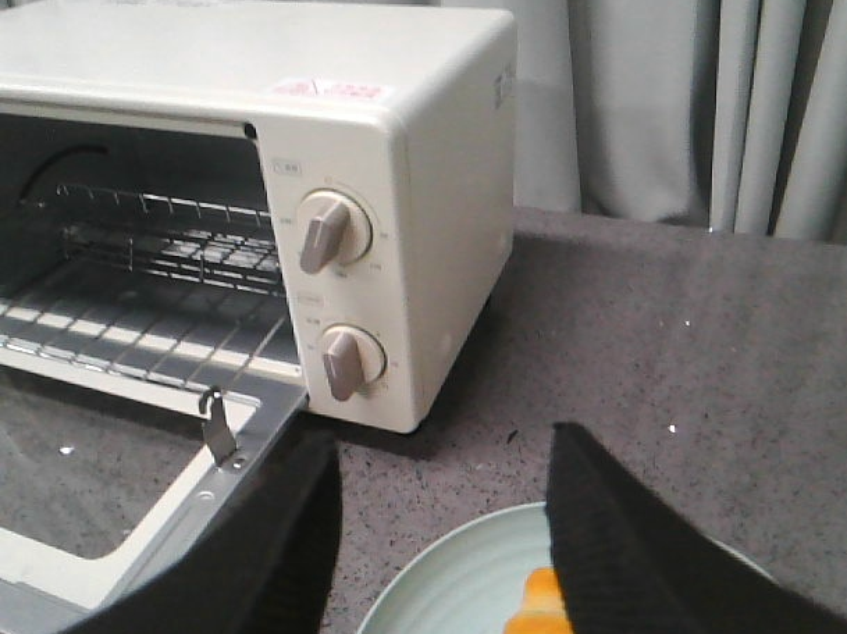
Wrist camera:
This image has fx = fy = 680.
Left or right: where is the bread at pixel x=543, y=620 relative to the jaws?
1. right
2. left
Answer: 1
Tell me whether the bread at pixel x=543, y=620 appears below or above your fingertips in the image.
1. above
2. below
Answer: 2
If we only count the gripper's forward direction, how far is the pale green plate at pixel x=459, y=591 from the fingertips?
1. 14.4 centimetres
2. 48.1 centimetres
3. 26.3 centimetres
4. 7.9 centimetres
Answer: 1
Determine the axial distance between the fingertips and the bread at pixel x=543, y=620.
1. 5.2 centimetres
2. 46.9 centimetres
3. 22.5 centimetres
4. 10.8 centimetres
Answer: 4
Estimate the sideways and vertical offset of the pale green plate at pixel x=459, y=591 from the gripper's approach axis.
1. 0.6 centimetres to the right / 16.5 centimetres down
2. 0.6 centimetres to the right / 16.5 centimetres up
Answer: 1
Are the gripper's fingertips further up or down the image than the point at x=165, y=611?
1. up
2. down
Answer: 1
